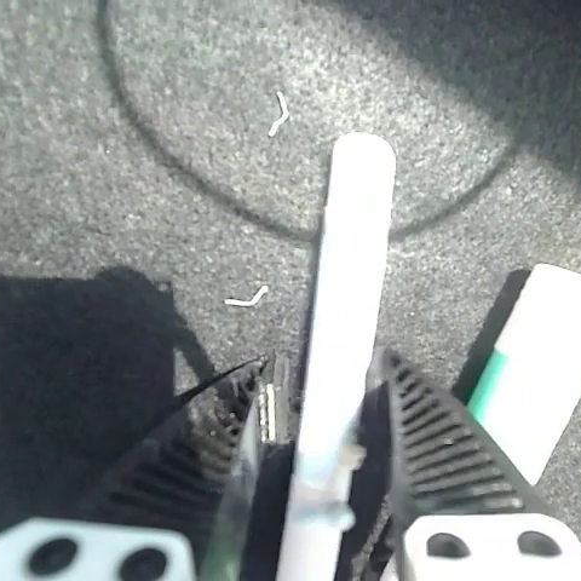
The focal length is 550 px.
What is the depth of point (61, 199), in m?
0.11
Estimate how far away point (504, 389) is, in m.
0.12
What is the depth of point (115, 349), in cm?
12.1
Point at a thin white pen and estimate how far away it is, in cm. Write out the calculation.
Pixel: (349, 254)
Endpoints: (306, 355), (369, 362)
Span in pixels = √((369 - 306)² + (362 - 355)²) = 63 px
Actual span ≈ 1.4 cm
Distance = focal length × actual span / span in pixels = 550 × 1.4 / 63 = 12.2 cm
